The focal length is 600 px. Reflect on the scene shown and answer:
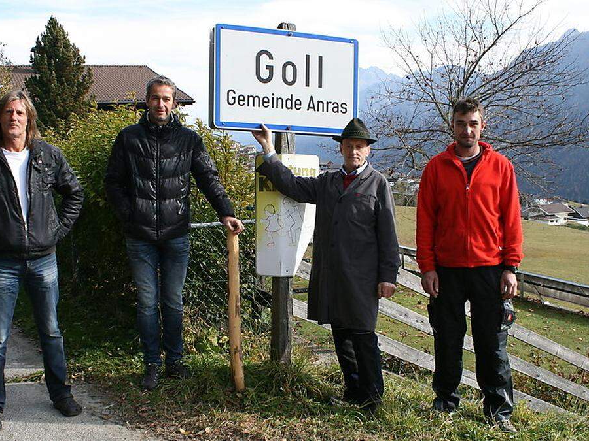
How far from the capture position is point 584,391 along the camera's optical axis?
25.9 feet

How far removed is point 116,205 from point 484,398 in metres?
2.71

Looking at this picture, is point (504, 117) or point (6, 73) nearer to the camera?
point (504, 117)

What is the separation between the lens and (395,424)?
11.7 feet

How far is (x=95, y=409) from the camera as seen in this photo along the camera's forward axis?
12.6 feet

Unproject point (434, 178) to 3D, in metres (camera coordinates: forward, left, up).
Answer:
(3.77, -0.87, 0.26)

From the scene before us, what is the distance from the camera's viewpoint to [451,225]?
3.70m

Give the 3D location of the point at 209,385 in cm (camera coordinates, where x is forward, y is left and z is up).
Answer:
(405, 57, -112)

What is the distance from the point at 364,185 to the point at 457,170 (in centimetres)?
57

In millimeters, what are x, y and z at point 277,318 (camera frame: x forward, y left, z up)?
(4291, 124, -701)

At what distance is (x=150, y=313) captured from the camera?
4115mm

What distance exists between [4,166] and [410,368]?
6.52 m

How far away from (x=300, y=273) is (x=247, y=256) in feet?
1.84

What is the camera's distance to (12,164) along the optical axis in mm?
3494

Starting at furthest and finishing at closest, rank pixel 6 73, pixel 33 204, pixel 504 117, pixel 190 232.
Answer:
pixel 6 73
pixel 504 117
pixel 190 232
pixel 33 204

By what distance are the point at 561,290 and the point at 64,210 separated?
18273 mm

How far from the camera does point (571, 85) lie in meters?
17.3

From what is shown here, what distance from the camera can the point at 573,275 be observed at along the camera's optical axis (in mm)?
28780

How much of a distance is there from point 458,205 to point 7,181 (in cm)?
266

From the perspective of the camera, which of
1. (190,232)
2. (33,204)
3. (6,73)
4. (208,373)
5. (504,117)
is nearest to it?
(33,204)

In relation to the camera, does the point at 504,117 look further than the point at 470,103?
Yes

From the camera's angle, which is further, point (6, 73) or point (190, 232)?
point (6, 73)

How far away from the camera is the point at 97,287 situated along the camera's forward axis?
6.21 meters
